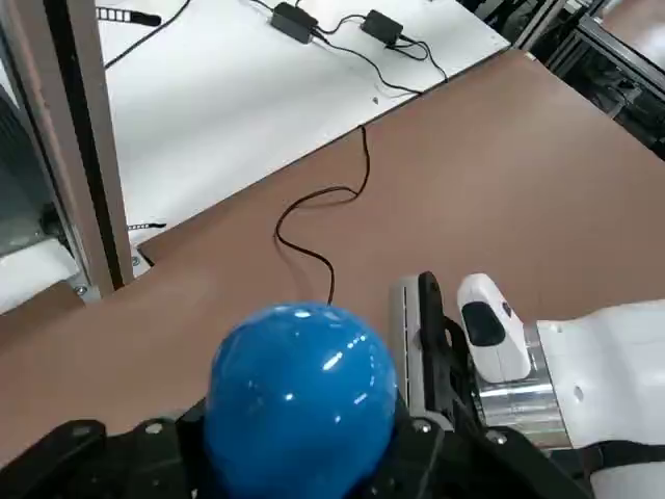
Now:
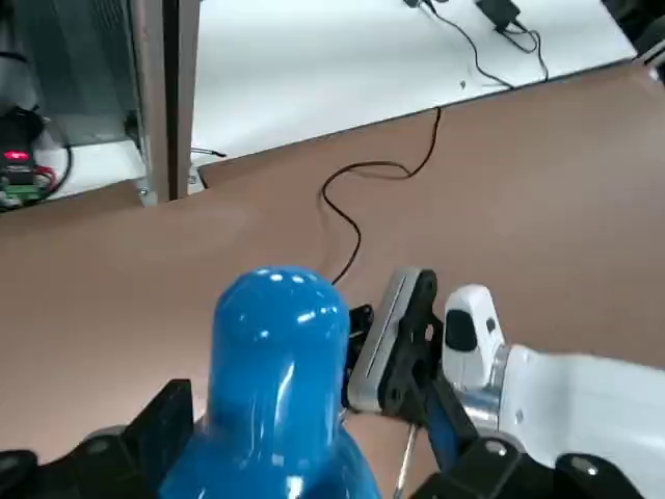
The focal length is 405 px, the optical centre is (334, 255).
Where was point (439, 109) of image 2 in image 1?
[362, 128]
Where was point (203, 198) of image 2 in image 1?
[152, 277]
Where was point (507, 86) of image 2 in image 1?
[416, 93]
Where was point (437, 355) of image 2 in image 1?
[464, 360]
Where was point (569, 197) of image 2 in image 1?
[506, 175]
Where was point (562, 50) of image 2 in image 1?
[449, 51]
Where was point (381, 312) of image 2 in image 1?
[395, 332]
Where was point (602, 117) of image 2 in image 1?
[505, 100]
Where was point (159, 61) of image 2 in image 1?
[68, 130]
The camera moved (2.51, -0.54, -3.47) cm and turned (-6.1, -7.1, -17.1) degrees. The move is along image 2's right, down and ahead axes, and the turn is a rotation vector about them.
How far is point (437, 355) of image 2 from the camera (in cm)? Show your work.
In image 1: (464, 360)
Lens distortion: small
Without the rotation = (464, 360) rotated by (6.1, 7.1, 17.1) degrees = (485, 360)
Disparity in x = 485 - 437 = 48 px
Pixels from centre = 485 - 334 = 151 px
Depth = (focal length * move right - pixels from centre * move ahead) / disparity = (405 * 2.51 - 151 * (-3.47)) / 48 = (1016.55 - (-523.97)) / 48 = 1540.52 / 48 = 32.1 cm
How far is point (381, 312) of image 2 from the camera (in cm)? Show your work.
In image 1: (395, 332)
Lens distortion: small
Without the rotation = (395, 332) rotated by (6.1, 7.1, 17.1) degrees = (426, 312)
Disparity in x = 426 - 381 = 45 px
Pixels from centre = 426 - 334 = 92 px
Depth = (focal length * move right - pixels from centre * move ahead) / disparity = (405 * 2.51 - 92 * (-3.47)) / 45 = (1016.55 - (-319.24)) / 45 = 1335.79 / 45 = 29.7 cm
